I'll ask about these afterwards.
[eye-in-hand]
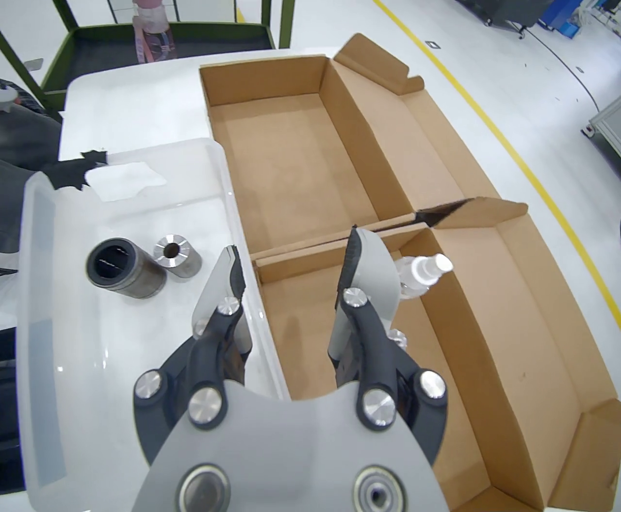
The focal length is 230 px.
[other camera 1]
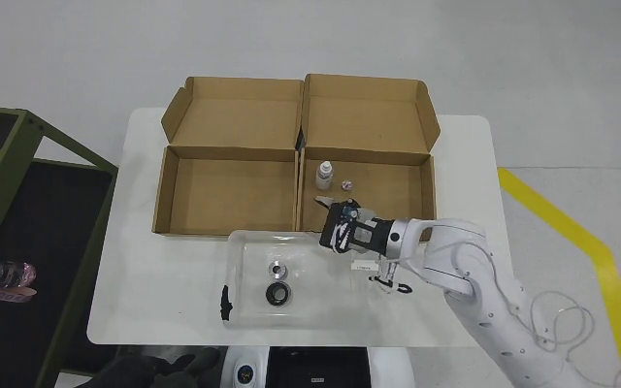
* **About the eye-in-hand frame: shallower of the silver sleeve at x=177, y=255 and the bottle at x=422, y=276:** the bottle
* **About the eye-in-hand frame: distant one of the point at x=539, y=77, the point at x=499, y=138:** the point at x=539, y=77
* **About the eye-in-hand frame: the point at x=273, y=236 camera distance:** 321 mm
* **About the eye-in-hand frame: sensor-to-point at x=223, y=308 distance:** 88 mm
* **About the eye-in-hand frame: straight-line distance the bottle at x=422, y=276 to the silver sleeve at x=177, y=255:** 257 mm
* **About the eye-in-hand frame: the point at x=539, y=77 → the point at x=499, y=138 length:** 1449 mm
